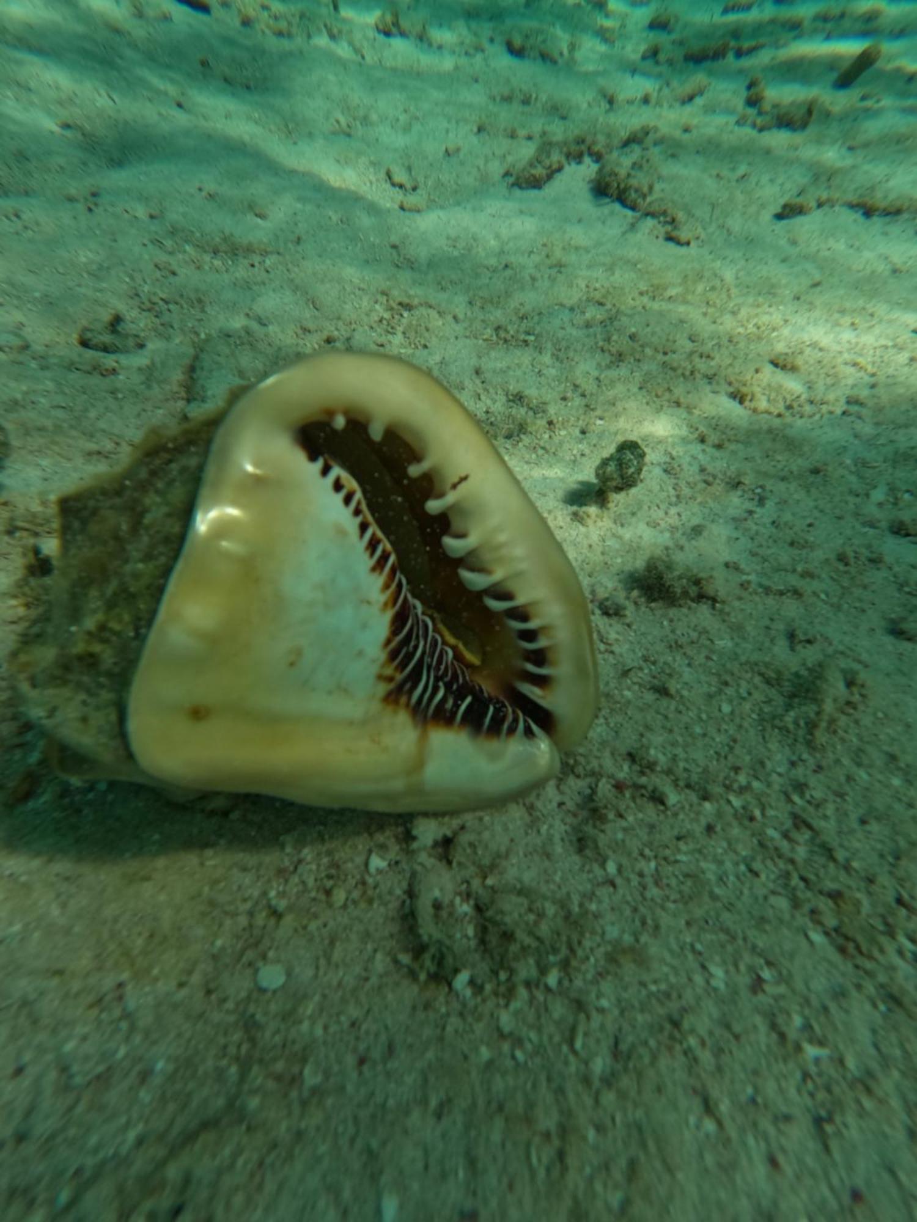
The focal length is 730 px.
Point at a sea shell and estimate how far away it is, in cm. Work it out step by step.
Pixel: (343, 607)
Endpoints: (16, 666), (568, 568)
Size in pixels = √((568 - 16)² + (666 - 568)²) = 561 px
Real size ≈ 20.0 cm
Distance from the camera = focal length × real size / size in pixels = 730 × 20.0 / 561 = 26.0 cm
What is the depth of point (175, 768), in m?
0.23
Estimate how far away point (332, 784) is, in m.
0.26
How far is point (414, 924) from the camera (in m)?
0.27
